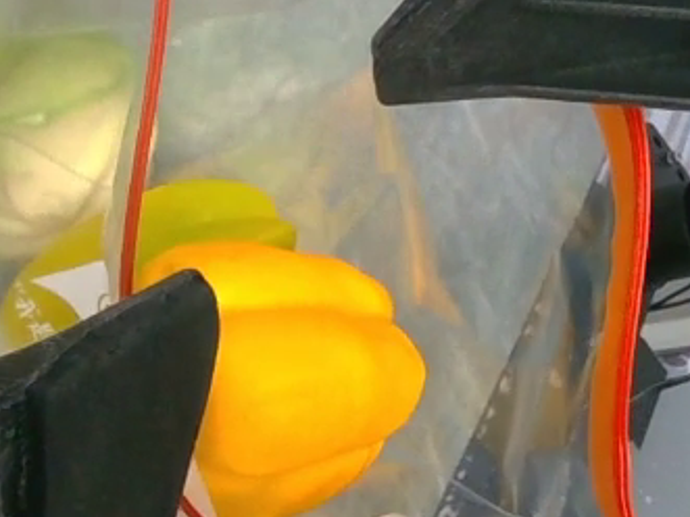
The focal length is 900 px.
Depth estimate for the orange pepper at (294,376), please. In mm, please.
234 millimeters.
What depth would a depth sensor at the camera report for the green round fruit at (5,128)? In mm, please.
287 millimeters.
Give the range difference of the spot at (505,117) relative to the spot at (92,134). In mm, please.
264 millimeters.
